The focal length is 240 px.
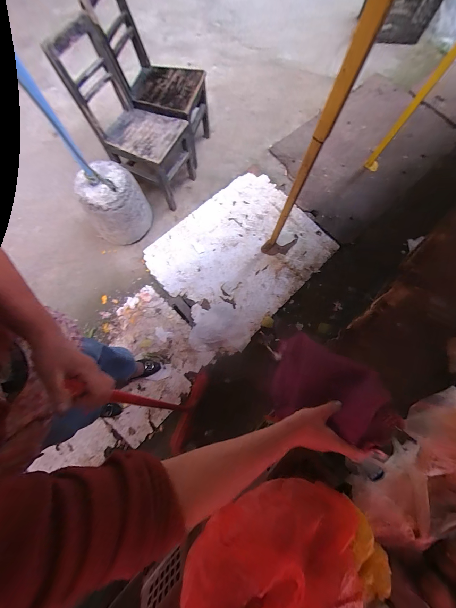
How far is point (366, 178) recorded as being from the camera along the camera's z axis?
1.567 meters

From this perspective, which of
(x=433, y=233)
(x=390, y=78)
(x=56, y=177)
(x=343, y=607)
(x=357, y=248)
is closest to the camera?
(x=343, y=607)

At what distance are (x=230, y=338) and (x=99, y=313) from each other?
71.1 centimetres

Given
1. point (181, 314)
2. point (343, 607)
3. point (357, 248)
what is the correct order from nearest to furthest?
point (343, 607), point (181, 314), point (357, 248)

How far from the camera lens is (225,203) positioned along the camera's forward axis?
1.478 m

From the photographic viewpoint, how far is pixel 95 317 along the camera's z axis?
1274 millimetres

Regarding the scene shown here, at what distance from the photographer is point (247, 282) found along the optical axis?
52.97 inches

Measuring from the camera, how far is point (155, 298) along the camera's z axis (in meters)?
1.317

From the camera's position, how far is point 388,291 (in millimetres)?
720

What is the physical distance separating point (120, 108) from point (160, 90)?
19.70 inches

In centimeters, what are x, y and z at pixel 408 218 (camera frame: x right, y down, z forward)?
(106.8, -50.9, 142.4)

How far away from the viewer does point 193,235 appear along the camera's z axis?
4.634 feet

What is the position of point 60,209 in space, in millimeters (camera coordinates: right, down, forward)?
(-1020, -577, 1462)

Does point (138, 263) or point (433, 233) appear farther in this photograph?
point (138, 263)

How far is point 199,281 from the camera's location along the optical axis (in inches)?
53.22

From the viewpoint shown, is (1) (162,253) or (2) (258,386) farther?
(1) (162,253)

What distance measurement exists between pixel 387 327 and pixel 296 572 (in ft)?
1.944

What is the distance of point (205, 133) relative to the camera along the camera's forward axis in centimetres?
155.3

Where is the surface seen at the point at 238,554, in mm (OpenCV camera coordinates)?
(15, 363, 349)

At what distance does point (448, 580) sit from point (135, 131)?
1792 millimetres

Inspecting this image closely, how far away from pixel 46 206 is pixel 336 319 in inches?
71.48

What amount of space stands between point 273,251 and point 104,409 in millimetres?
1204
